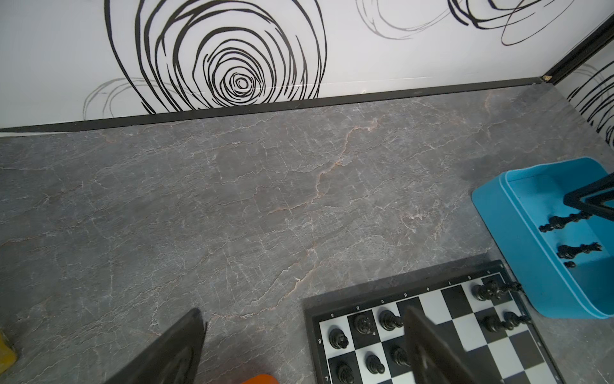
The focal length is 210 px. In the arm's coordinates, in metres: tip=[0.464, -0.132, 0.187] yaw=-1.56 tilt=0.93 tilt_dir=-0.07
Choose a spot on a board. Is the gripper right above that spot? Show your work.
Board: at (382, 293)
Where the gripper would land: (284, 314)
Gap right in the picture ≈ 0.121 m
Gap up in the picture ≈ 0.022 m
Picture right, in the arm's axes = (cos(yaw), sin(yaw)) = (cos(-1.56), sin(-1.56)) = (0.011, -1.000)
Picture up, in the arm's axes = (-sin(yaw), cos(yaw)) = (1.000, 0.011)
Move = gap right · picture right + gap up · picture up = 0.121 · (0.011, -1.000) + 0.022 · (1.000, 0.011) = (0.023, -0.121) m
New position = tip + move = (0.464, -0.132) + (0.023, -0.121) = (0.487, -0.253) m
Length of the move = √(0.023² + (-0.121)²) = 0.123 m
Lined up (within 0.02 m)? 0.123 ≥ 0.02, so no
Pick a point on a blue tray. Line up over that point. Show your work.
Blue tray: at (491, 213)
Where the gripper would land: (284, 314)
Gap right in the picture ≈ 0.303 m
Gap up in the picture ≈ 0.125 m
Picture right, in the arm's axes = (cos(yaw), sin(yaw)) = (cos(-1.56), sin(-1.56)) = (0.011, -1.000)
Picture up, in the arm's axes = (-sin(yaw), cos(yaw)) = (1.000, 0.011)
Move = gap right · picture right + gap up · picture up = 0.303 · (0.011, -1.000) + 0.125 · (1.000, 0.011) = (0.128, -0.302) m
New position = tip + move = (0.464, -0.132) + (0.128, -0.302) = (0.592, -0.434) m
Length of the move = √(0.128² + (-0.302)²) = 0.328 m
Lined up before the move (within 0.02 m)? 0.328 ≥ 0.02, so no
